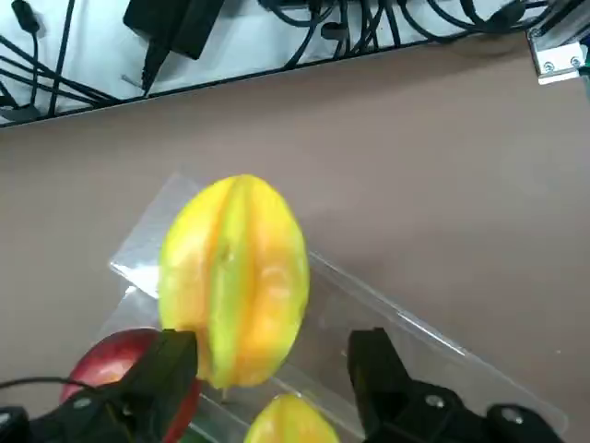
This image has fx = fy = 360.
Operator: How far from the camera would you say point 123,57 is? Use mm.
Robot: 386 millimeters.
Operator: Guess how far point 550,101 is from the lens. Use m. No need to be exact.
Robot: 0.39 meters.
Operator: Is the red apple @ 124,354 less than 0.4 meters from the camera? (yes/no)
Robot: Yes.
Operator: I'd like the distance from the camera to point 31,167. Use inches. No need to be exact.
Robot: 14 inches.
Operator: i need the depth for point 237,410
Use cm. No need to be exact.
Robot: 35 centimeters.
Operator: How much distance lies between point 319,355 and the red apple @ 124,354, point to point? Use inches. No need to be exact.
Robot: 8 inches.
